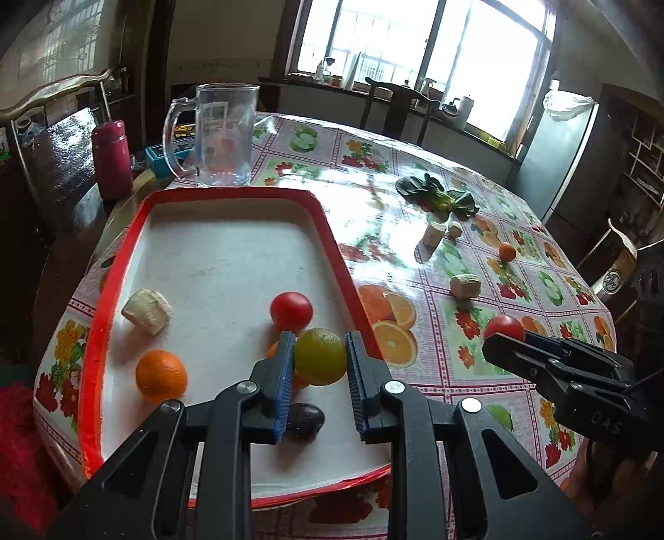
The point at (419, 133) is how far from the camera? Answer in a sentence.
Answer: The point at (419, 133) sits about 1.345 meters away.
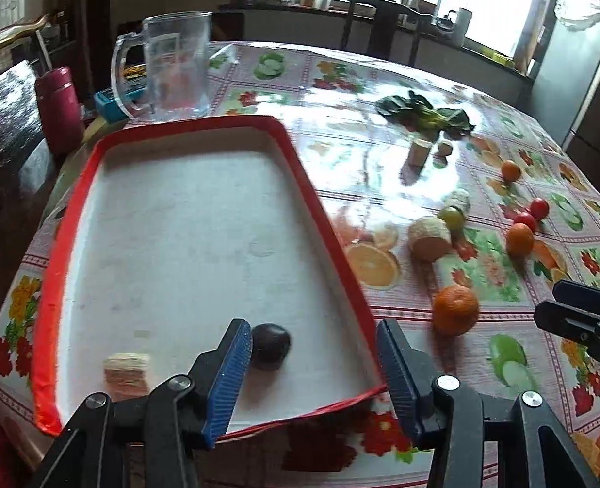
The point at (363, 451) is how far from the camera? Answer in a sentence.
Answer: The point at (363, 451) sits about 0.137 meters away.
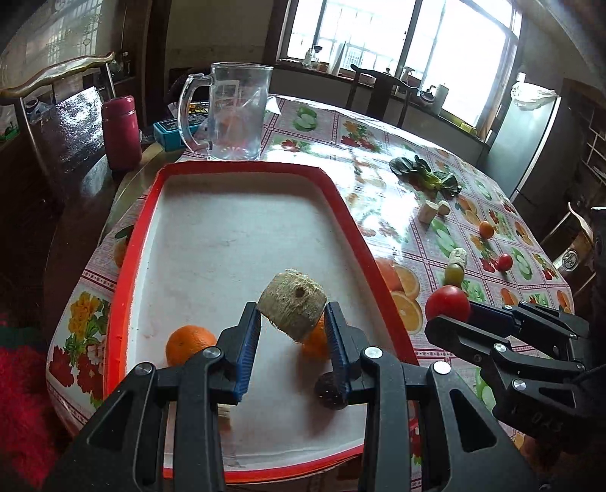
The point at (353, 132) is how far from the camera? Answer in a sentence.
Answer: The point at (353, 132) sits about 0.448 meters away.
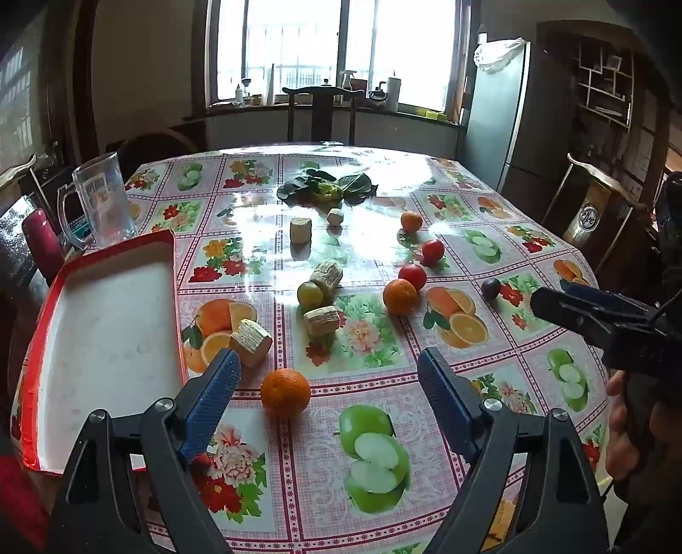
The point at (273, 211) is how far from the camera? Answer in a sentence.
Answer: The point at (273, 211) sits about 0.415 meters away.
